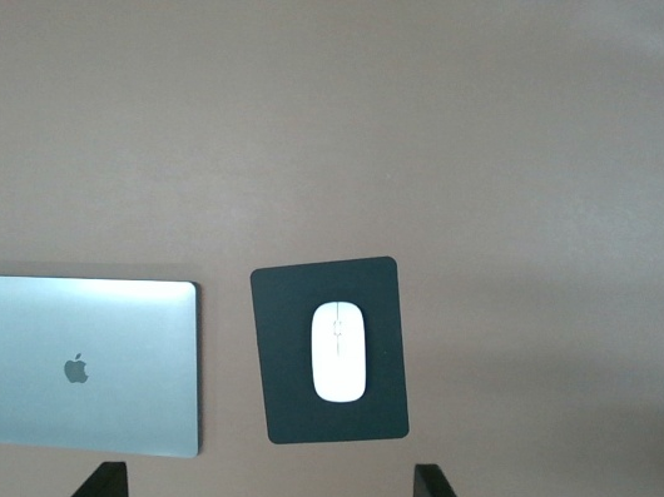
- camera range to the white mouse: 20.8 inches
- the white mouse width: 2.3 inches
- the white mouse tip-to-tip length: 4.3 inches
